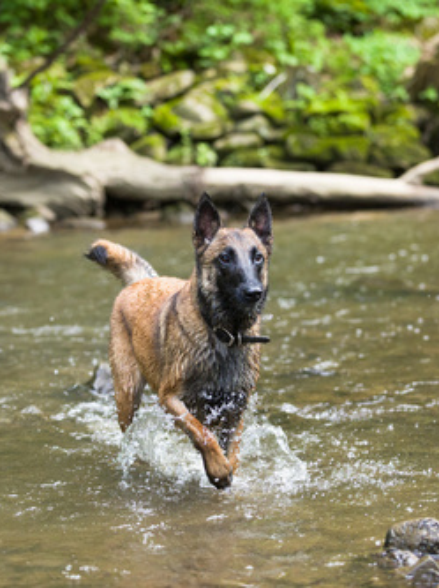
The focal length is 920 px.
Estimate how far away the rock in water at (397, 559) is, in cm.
413.3
